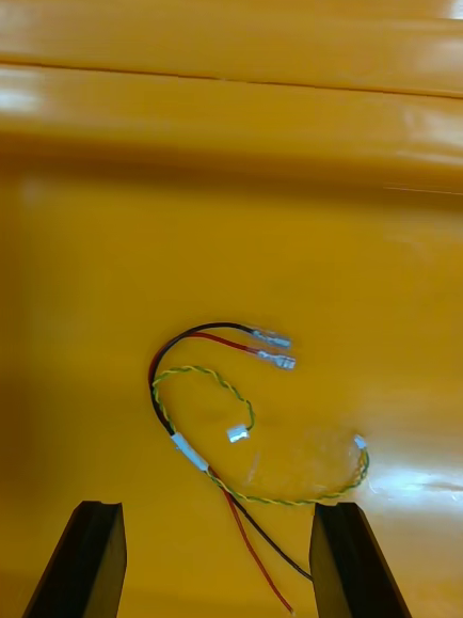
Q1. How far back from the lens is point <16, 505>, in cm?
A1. 21.7 cm or so.

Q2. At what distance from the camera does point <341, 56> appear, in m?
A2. Around 0.095 m.

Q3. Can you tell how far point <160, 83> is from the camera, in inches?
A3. 3.8 in.

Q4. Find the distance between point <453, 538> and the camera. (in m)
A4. Maybe 0.216 m.

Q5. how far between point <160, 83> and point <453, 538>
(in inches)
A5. Around 9.6 in.

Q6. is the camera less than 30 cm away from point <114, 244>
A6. Yes

